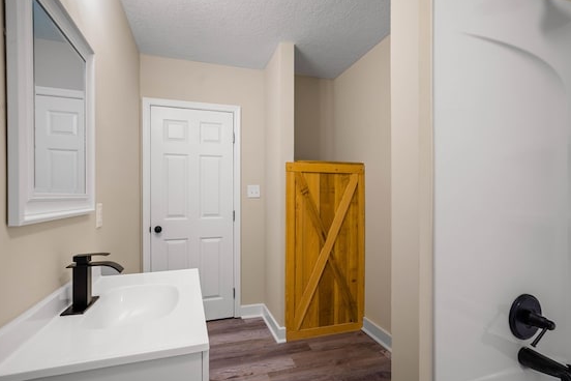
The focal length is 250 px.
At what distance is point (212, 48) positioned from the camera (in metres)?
2.31

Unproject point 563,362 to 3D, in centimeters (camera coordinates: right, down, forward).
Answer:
(100, 63, 97)

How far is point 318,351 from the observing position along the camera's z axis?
6.71 feet

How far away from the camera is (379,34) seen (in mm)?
2246

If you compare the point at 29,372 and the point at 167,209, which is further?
the point at 167,209

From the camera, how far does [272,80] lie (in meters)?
2.49

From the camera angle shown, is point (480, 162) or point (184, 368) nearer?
point (184, 368)

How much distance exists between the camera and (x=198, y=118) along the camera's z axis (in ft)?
8.24

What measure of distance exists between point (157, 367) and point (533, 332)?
121cm

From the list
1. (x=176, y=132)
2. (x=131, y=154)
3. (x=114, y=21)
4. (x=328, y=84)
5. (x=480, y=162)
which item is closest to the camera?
(x=480, y=162)

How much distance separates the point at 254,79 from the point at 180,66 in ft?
2.48

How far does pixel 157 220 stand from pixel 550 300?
8.57 ft

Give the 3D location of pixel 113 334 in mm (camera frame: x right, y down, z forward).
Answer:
(-495, 413, 671)

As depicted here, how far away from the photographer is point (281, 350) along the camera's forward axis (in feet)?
6.68

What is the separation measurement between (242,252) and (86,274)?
5.93 ft

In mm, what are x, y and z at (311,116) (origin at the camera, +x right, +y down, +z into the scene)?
(286, -843, 2947)

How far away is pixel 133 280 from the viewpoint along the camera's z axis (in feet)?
3.86

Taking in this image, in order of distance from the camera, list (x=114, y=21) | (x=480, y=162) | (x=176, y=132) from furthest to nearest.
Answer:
(x=176, y=132) > (x=114, y=21) > (x=480, y=162)

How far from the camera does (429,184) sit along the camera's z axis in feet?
2.68

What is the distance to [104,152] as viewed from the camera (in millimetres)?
1360

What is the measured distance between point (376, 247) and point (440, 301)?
161 cm

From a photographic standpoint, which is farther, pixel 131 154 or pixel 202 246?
pixel 202 246

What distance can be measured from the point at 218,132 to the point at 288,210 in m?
1.12
